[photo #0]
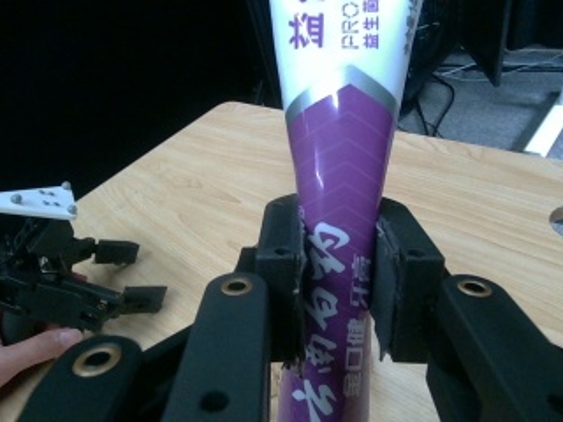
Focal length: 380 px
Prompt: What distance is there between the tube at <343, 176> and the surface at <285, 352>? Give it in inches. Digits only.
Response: 1.5

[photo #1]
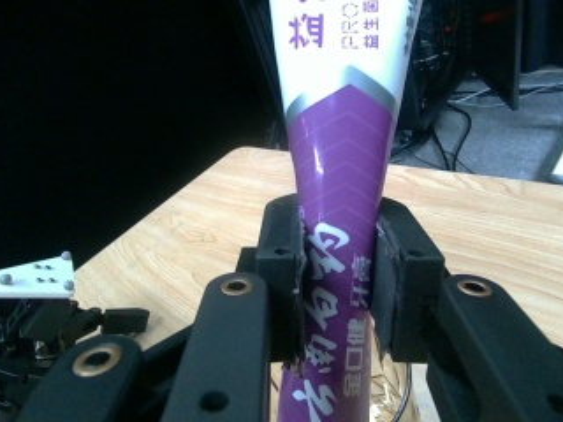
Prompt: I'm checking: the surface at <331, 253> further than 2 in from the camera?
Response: yes

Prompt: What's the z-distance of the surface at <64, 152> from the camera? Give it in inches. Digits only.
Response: 41.2

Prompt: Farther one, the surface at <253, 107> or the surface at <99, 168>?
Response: surface at <253, 107>

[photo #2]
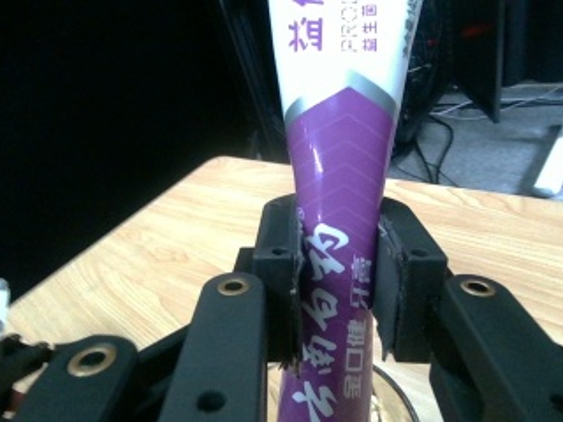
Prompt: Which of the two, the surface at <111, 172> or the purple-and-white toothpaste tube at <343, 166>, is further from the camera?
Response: surface at <111, 172>

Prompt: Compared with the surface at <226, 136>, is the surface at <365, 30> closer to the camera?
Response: yes

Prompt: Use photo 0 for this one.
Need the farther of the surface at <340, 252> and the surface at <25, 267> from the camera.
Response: surface at <25, 267>

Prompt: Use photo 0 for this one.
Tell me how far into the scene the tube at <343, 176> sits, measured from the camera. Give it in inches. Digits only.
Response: 3.1

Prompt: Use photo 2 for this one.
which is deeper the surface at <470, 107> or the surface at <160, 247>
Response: surface at <470, 107>

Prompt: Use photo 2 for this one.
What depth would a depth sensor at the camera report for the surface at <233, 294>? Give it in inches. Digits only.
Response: 2.8

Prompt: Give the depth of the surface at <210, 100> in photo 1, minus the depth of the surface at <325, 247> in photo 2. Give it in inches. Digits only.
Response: 51.6

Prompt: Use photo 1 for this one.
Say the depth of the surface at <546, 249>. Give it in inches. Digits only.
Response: 12.0

